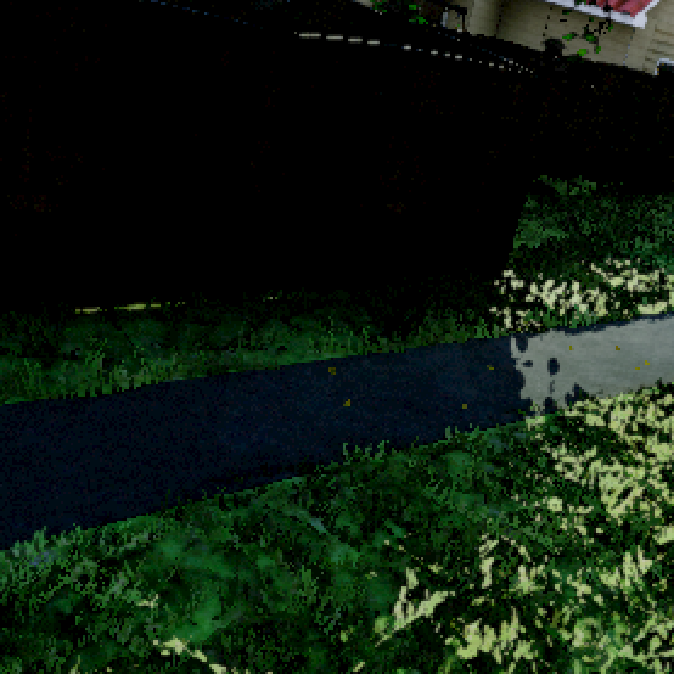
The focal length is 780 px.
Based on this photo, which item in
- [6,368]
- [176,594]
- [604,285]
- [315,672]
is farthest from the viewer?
[604,285]

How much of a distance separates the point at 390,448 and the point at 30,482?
7.12ft

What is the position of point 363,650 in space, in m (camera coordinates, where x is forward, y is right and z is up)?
(4.22, 0.19, -1.51)

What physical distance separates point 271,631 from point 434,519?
4.22 feet

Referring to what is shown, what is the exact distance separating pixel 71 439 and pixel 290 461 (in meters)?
1.30

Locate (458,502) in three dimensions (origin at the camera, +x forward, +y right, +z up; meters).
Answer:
(5.38, 0.86, -1.07)

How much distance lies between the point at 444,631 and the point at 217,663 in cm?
115

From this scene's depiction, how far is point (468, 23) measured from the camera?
20.9 metres

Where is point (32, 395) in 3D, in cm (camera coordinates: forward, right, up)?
(567, -185, -30)

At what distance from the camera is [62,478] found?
5044 millimetres

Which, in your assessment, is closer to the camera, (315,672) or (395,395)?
(315,672)

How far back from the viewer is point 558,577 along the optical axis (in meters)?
4.91

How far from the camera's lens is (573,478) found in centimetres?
579

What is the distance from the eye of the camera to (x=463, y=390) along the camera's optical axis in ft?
21.7

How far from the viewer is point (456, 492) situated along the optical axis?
5.46 meters

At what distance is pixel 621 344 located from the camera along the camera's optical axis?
26.3 feet

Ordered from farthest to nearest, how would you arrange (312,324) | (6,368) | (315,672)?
(312,324), (6,368), (315,672)

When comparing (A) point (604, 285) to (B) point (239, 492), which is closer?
(B) point (239, 492)

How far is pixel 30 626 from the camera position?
4194 millimetres

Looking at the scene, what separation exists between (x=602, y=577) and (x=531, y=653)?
80cm

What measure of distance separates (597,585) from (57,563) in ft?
9.84

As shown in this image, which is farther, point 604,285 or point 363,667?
point 604,285

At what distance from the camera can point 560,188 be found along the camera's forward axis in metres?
12.3
